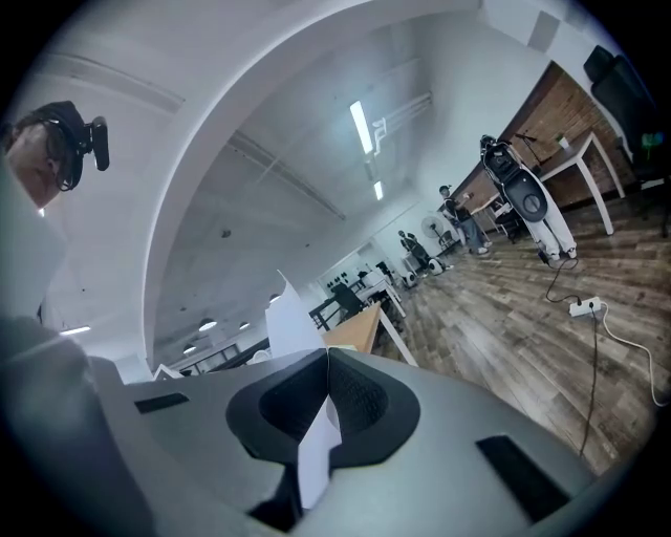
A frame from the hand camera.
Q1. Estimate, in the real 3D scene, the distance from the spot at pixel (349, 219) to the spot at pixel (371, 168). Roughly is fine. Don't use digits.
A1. Two hundred eighty centimetres.

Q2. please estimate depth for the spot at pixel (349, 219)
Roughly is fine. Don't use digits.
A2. Six hundred three centimetres.

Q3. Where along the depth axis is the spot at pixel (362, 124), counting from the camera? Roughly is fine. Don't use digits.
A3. One hundred ninety-nine centimetres.

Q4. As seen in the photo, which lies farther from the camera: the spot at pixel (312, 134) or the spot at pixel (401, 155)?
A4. The spot at pixel (401, 155).

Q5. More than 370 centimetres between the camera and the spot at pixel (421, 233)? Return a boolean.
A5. True

